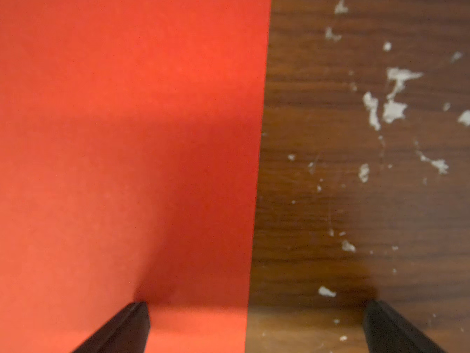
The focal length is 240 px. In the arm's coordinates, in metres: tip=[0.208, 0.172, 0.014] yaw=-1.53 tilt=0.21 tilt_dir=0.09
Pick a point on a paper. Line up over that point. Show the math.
Paper: at (81, 152)
Where the gripper would land: (247, 312)
Gap right in the picture ~ -0.056 m
Gap up in the picture ~ 0.061 m
Picture right, in the arm's axes = (cos(yaw), sin(yaw)) = (cos(-1.53), sin(-1.53)) = (0.041, -0.999)
Picture up, in the arm's axes = (-sin(yaw), cos(yaw)) = (0.999, 0.041)
Move = gap right * picture right + gap up * picture up = -0.056 * (0.041, -0.999) + 0.061 * (0.999, 0.041) = (0.059, 0.058) m
New position = tip + move = (0.208, 0.172) + (0.059, 0.058) = (0.267, 0.230) m
Distance to move = sqrt(0.059**2 + 0.058**2) = 0.083 m
Lined up to begin with (within 0.02 m)? 0.083 >= 0.02, so no
